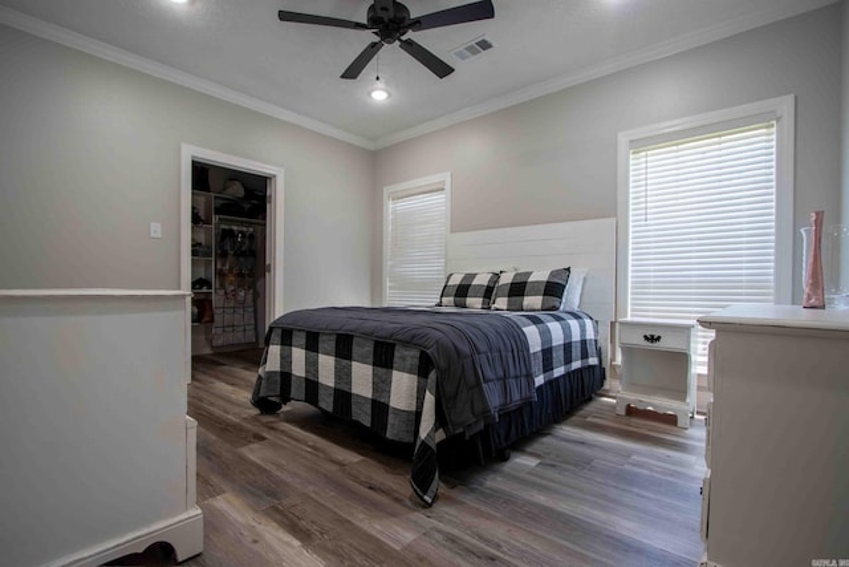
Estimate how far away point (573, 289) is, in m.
3.152
